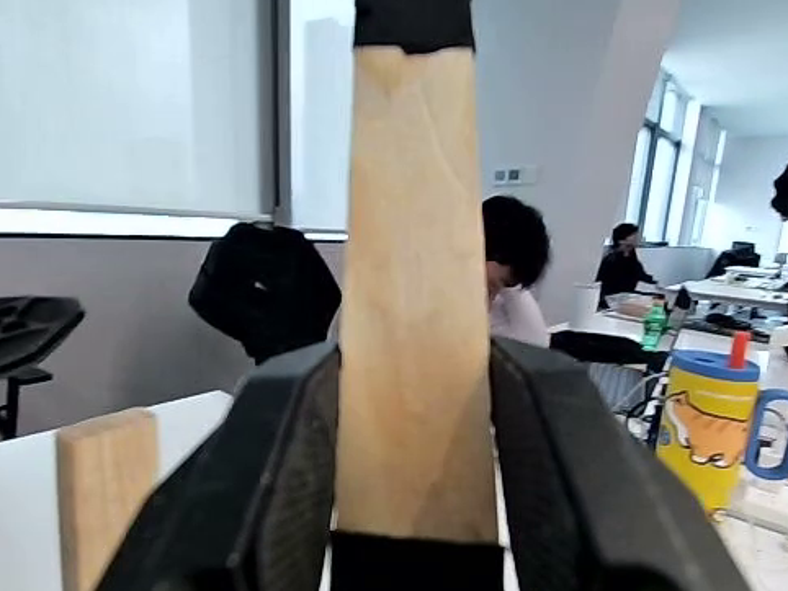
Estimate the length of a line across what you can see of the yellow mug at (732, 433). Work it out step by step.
Real size ≈ 15.9 cm
Edge pixels: (721, 508), (743, 365)
Size in the image = √((743 − 721)² + (508 − 365)²) = 145 px
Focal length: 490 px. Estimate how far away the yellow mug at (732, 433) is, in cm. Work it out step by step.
Depth = focal length × real size ÷ size in the image = 490 × 15.9 ÷ 145 = 53.7 cm
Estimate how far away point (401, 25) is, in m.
0.105
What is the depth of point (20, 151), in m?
1.516
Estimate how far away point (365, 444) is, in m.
0.086
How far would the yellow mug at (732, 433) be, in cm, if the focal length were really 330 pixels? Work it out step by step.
Depth = focal length × real size ÷ size in the image = 330 × 15.9 ÷ 145 = 36.2 cm
